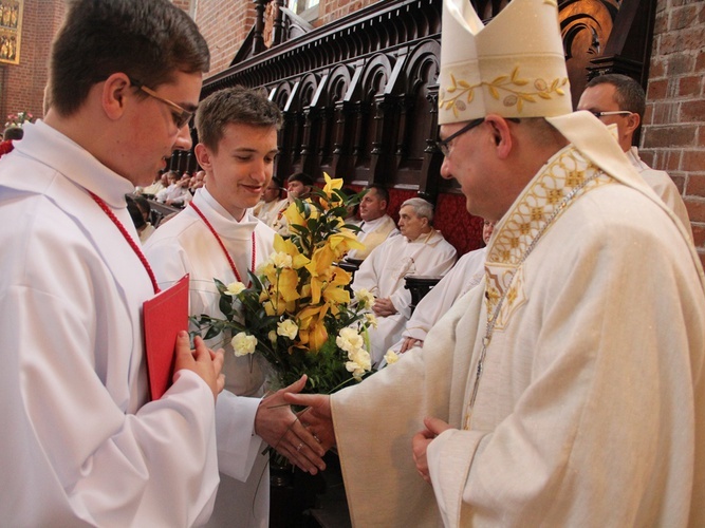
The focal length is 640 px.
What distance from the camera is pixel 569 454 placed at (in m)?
1.20

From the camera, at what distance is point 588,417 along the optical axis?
1187mm

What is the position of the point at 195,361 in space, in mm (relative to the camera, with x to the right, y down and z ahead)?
(-345, 214, 1403)

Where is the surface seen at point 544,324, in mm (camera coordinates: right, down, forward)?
(393, 124, 1295)

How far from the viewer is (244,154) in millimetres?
2211

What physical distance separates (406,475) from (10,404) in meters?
1.19

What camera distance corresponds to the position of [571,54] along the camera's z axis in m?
4.42

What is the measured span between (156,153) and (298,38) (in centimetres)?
796

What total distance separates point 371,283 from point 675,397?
4960 millimetres

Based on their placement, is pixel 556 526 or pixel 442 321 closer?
pixel 556 526

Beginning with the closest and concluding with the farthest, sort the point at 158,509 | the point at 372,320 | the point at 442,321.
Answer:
1. the point at 158,509
2. the point at 442,321
3. the point at 372,320

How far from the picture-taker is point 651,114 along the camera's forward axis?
3.47 meters

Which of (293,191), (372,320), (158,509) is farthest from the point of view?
(293,191)

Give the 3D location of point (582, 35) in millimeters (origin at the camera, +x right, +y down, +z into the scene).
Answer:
(1576, -1565, 4335)

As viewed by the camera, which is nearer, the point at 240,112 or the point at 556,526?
the point at 556,526

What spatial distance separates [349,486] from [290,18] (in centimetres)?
910

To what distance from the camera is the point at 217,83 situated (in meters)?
12.4

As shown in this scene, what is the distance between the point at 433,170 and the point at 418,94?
95 centimetres

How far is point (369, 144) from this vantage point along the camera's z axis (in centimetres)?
725

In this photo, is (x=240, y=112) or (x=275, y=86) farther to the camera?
(x=275, y=86)

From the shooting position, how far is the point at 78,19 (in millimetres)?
1187

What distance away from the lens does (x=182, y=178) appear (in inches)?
479

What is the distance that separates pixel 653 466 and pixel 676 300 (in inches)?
12.9
